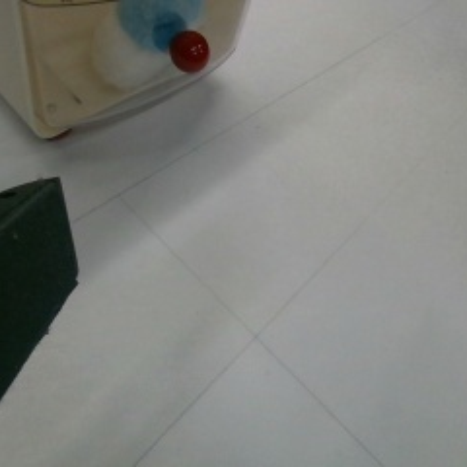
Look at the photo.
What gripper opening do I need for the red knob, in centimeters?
1.7 centimetres
